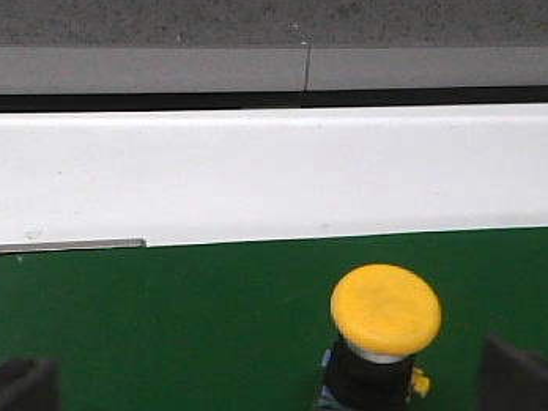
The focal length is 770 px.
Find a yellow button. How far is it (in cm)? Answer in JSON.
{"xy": [383, 306], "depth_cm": 26.7}
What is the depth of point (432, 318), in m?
0.26
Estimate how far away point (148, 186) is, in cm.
50.5
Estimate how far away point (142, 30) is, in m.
0.51
